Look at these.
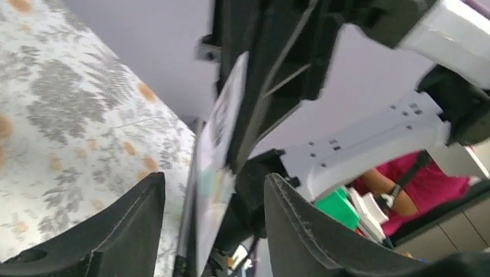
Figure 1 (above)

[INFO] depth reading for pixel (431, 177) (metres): 1.583
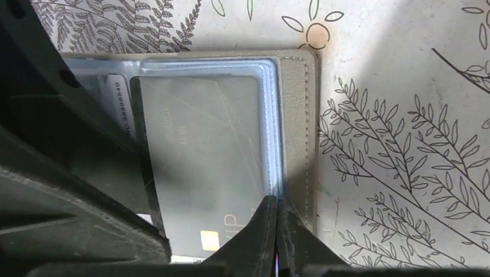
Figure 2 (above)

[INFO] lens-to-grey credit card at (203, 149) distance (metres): 0.154
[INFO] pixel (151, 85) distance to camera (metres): 0.159
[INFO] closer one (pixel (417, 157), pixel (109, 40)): pixel (417, 157)
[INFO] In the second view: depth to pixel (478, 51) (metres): 0.100
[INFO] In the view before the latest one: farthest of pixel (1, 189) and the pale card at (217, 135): pixel (1, 189)
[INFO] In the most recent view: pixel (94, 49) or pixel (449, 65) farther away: pixel (94, 49)
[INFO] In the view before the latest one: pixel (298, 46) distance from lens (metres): 0.209
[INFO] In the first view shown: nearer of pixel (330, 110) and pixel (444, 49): pixel (444, 49)
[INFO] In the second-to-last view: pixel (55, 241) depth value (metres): 0.081
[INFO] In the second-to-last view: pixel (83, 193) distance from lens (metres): 0.406
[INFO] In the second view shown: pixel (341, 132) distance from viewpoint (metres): 0.132
